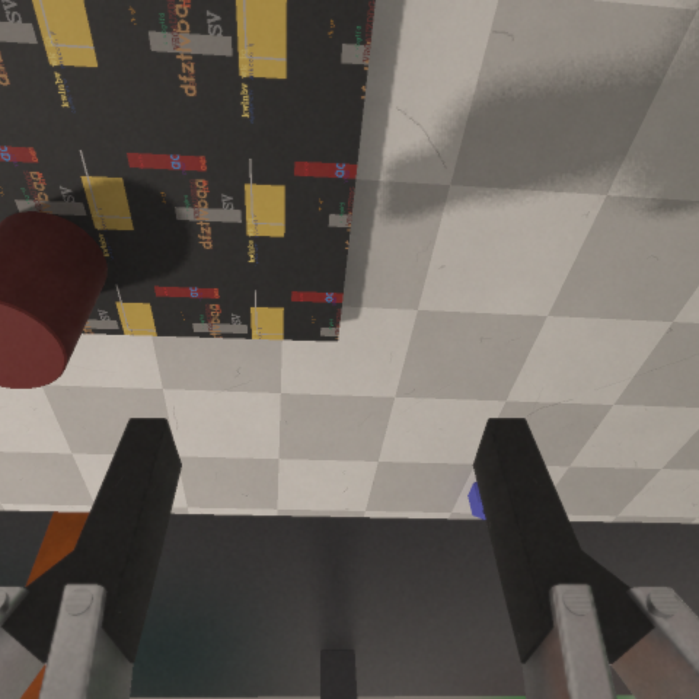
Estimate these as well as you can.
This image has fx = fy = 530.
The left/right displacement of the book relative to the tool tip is 0.062 metres left.
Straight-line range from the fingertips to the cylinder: 0.092 metres.
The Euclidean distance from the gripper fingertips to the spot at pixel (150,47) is 0.113 metres.
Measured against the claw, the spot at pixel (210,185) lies left.
